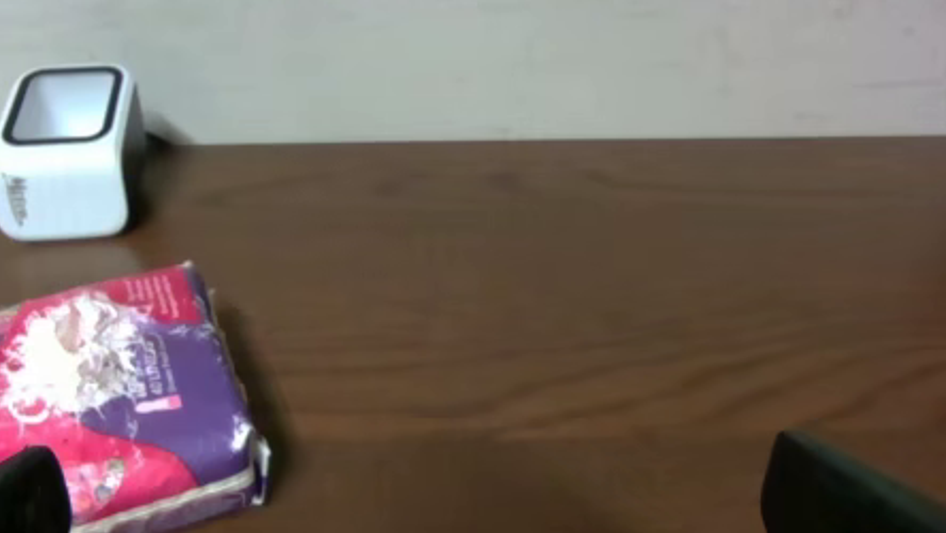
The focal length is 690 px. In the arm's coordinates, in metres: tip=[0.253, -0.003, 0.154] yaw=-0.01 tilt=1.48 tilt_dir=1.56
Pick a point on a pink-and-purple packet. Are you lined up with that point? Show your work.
Pink-and-purple packet: at (79, 408)
Going straight down, the gripper lands: below the image
Offset right in the image ≈ -0.119 m
Offset up in the image ≈ 0.125 m
Image right, in the arm's axes = (cos(yaw), sin(yaw)) = (cos(-0.01), sin(-0.01)) = (1.000, -0.010)
Image up, in the arm's axes = (-sin(yaw), cos(yaw)) = (0.010, 1.000)
Move = offset right × image right + offset up × image up = -0.119 × (1.000, -0.010) + 0.125 × (0.010, 1.000) = (-0.118, 0.126) m
New position = tip + move = (0.253, -0.003) + (-0.118, 0.126) = (0.135, 0.123) m
Distance to move = √((-0.118)² + 0.126²) = 0.173 m
Lined up (within 0.02 m)? 0.173 ≥ 0.02, so no
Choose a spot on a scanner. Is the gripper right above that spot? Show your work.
Scanner: at (60, 152)
Going straight down, the gripper lands: below the image
Offset right in the image ≈ -0.225 m
Offset up in the image ≈ 0.356 m
Image right, in the arm's axes = (cos(yaw), sin(yaw)) = (cos(-0.01), sin(-0.01)) = (1.000, -0.010)
Image up, in the arm's axes = (-sin(yaw), cos(yaw)) = (0.010, 1.000)
Move = offset right × image right + offset up × image up = -0.225 × (1.000, -0.010) + 0.356 × (0.010, 1.000) = (-0.221, 0.358) m
New position = tip + move = (0.253, -0.003) + (-0.221, 0.358) = (0.032, 0.355) m
Distance to move = √((-0.221)² + 0.358²) = 0.421 m
Lined up (within 0.02 m)? 0.421 ≥ 0.02, so no
